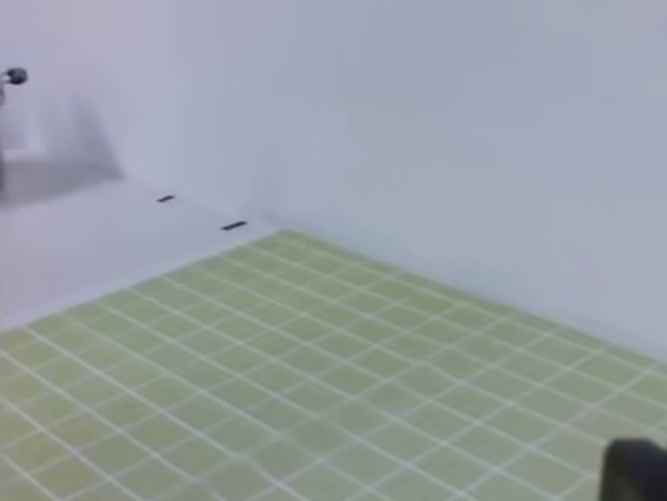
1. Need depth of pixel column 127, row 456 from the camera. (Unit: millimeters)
710 millimeters.
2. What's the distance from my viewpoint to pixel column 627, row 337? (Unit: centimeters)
86.2 centimeters.
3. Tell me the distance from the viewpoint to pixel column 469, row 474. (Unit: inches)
26.9 inches.
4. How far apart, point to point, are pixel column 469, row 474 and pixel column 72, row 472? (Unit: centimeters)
27.9 centimeters.
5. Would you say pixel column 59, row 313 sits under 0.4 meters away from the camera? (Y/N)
N.
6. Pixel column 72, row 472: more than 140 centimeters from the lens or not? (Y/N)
N.
